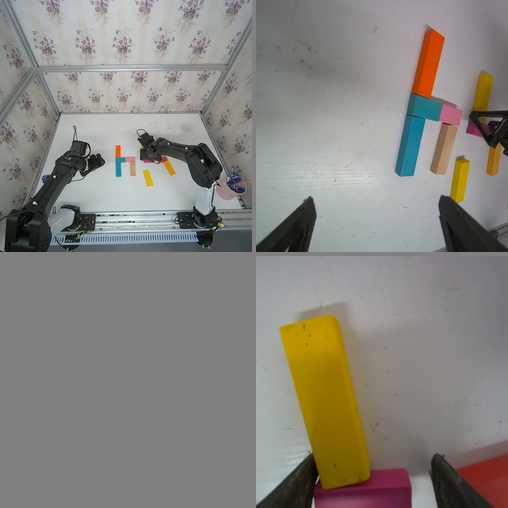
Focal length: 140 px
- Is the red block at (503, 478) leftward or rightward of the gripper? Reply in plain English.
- Right!
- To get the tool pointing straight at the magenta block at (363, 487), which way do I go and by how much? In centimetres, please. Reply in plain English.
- You'd go 0.9 cm left and 0.6 cm down.
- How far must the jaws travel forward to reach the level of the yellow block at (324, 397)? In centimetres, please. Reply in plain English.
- The yellow block at (324, 397): 0.7 cm.
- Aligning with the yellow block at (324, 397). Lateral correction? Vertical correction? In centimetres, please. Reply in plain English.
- Just 3.1 cm left and 4.4 cm up.
